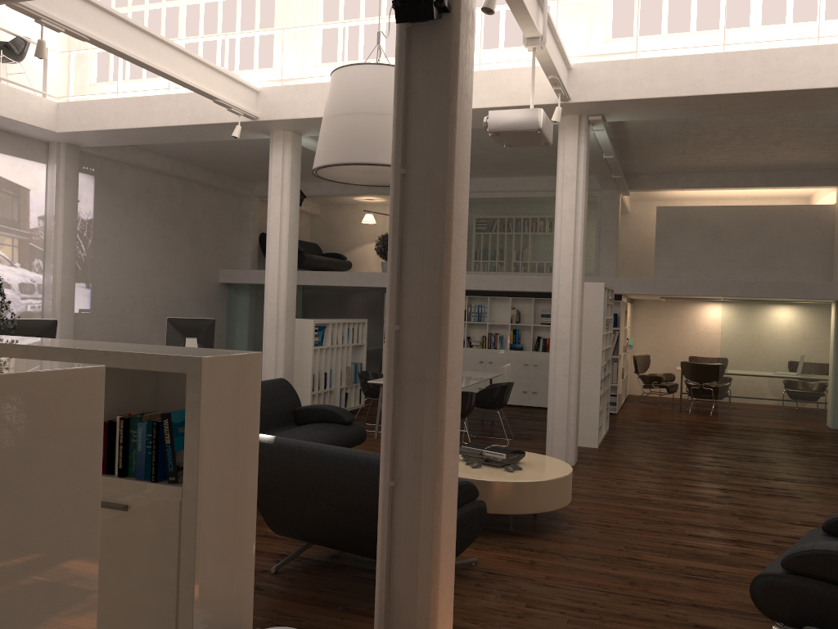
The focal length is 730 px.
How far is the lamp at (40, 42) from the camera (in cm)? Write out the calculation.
Edges: (42, 25), (40, 59)
Real span ~ 34.9 cm
Span in pixels = sqrt((42 - 40)**2 + (59 - 25)**2) = 34 px
Depth = focal length * real span / span in pixels = 730 * 34.9 / 34 = 749.3 cm
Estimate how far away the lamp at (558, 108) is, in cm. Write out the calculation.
Edges: (560, 96), (552, 122)
Real span ~ 34.6 cm
Span in pixels = sqrt((560 - 552)**2 + (122 - 96)**2) = 27 px
Depth = focal length * real span / span in pixels = 730 * 34.6 / 27 = 935.5 cm
